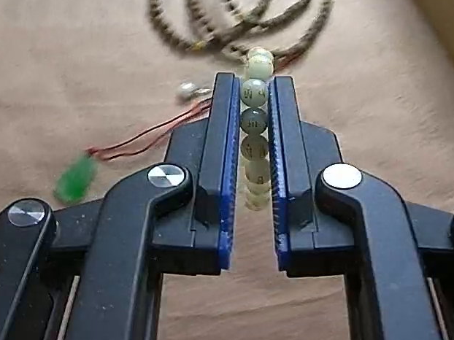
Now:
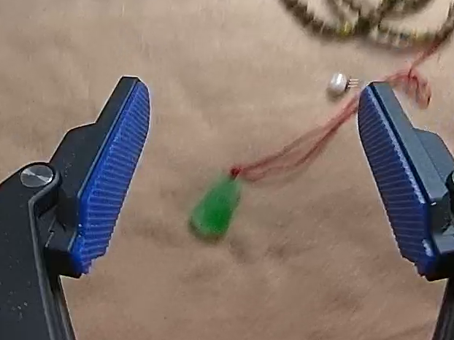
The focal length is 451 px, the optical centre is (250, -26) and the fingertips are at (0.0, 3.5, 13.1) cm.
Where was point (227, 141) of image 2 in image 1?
[90, 128]
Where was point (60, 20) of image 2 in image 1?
out of view
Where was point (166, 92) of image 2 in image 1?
[49, 87]
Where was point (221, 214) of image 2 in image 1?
[78, 186]
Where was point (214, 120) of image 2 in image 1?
[83, 111]
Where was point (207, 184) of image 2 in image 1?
[70, 160]
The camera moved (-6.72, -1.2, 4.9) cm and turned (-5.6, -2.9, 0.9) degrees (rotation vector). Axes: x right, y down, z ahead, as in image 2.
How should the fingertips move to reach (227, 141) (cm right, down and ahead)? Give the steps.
In image 1: (90, 128)
Lens distortion: too large to triangulate
Depth ≈ 19.8 cm
Right of the camera ≈ -1.1 cm
Down from the camera ≈ 7.8 cm
From the fingertips = (right, down, depth) − fingertips = (-1.1, 7.8, 19.8) − (0.0, 3.5, 13.1) = (-1.1, 4.3, 6.7) cm
Between the fingers? no
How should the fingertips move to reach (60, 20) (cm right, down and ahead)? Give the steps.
In image 1: out of view, so can't triangulate
Depth ≈ 22.2 cm
Right of the camera ≈ -10.1 cm
Down from the camera ≈ 2.4 cm
From the fingertips = (right, down, depth) − fingertips = (-10.1, 2.4, 22.2) − (0.0, 3.5, 13.1) = (-10.1, -1.1, 9.1) cm
Between the fingers? no
